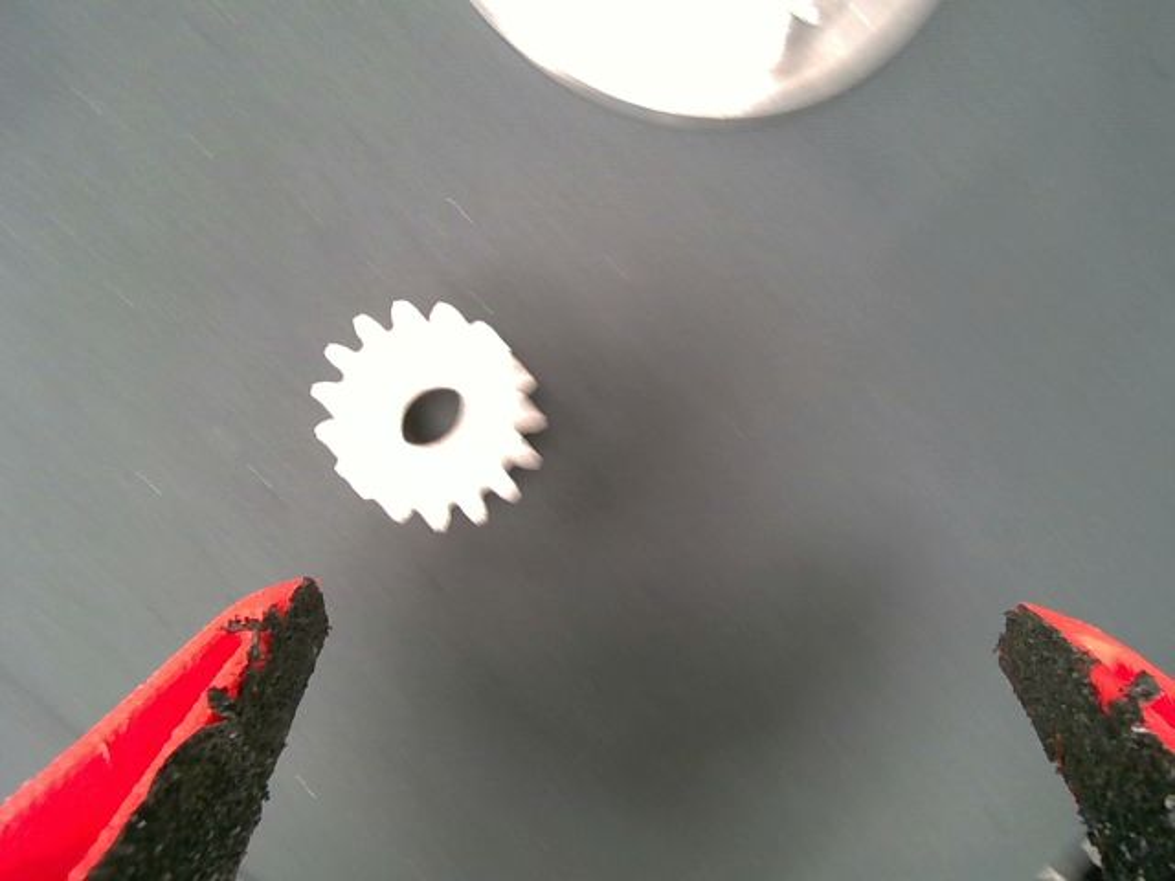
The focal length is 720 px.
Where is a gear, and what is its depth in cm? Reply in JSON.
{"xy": [434, 353], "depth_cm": 13.9}
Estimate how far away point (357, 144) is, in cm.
15.8
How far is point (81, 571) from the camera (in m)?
0.15
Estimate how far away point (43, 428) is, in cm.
15.2
